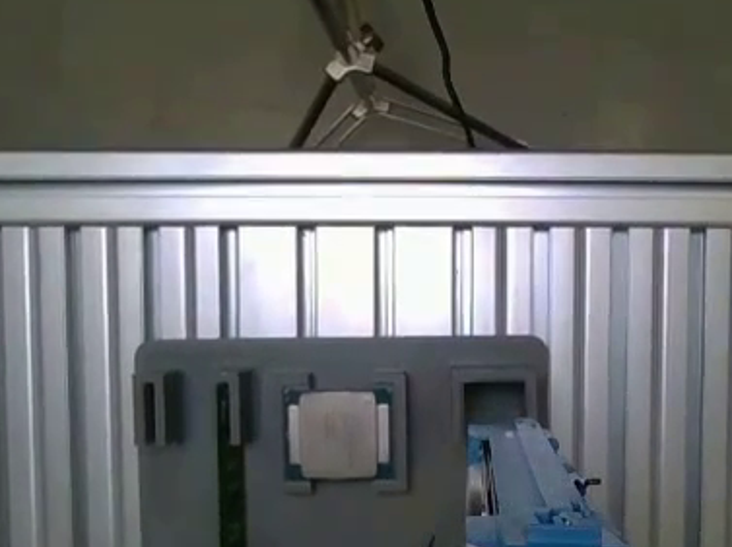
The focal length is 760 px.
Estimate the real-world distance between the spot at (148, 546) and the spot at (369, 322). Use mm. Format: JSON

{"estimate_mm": 160}

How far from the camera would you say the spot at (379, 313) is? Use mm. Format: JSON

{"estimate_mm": 389}

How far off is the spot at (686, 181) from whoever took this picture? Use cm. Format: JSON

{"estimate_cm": 37.5}

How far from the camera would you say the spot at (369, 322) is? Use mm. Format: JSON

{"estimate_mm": 388}

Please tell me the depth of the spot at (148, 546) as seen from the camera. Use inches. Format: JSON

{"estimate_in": 15.4}

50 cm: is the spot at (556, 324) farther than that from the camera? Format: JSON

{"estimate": false}

